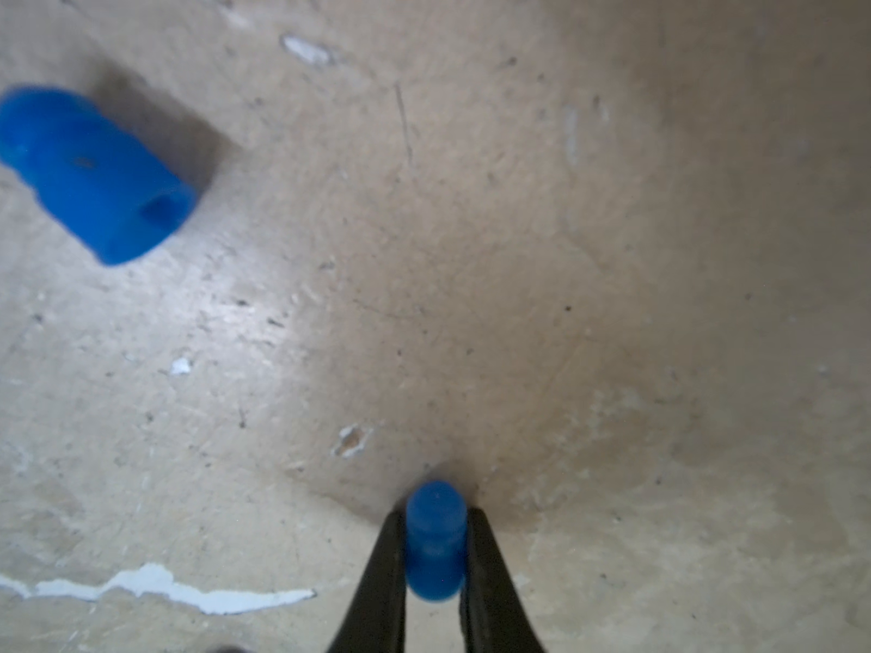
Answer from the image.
<question>What's the actual width across the small blue stopper at 435,543 (cm)? Tell me briefly.</question>
<answer>About 1.3 cm, judging by the image.</answer>
<question>Can you tell how far the small blue stopper at 435,543 is from the camera (cm)? Tell me briefly.</question>
<answer>About 7.9 cm.</answer>
